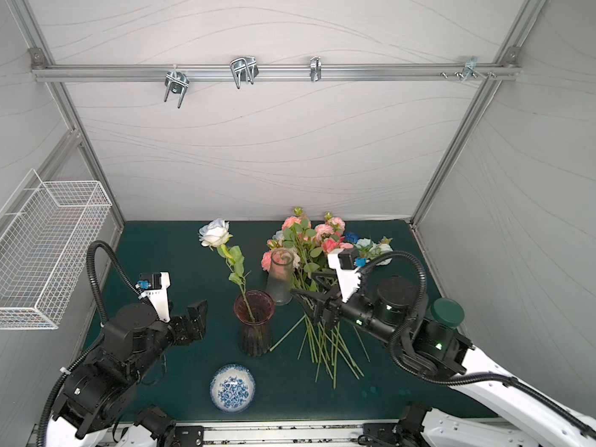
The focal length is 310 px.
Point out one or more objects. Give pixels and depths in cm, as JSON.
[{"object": "peach pink peony spray", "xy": [271, 244], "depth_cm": 107.5}, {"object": "blue white porcelain bowl", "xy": [233, 386], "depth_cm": 83.3}, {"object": "aluminium crossbar rail", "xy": [39, 72], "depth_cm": 79.2}, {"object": "white wire basket", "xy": [24, 278], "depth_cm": 68.5}, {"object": "clear ribbed glass vase", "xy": [279, 283], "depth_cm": 97.1}, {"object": "dark red glass vase", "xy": [254, 308], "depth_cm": 80.9}]
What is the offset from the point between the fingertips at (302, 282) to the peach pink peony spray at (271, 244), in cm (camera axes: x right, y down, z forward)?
-4.6, -8.8, 43.4
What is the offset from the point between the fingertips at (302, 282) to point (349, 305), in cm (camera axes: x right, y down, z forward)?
7.3, 3.2, -8.3
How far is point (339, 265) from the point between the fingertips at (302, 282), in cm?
11.5
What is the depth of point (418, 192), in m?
1.185
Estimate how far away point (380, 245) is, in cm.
109.5
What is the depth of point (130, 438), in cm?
61.3
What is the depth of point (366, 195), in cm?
120.0
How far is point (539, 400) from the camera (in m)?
0.430
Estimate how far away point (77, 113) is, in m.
0.928
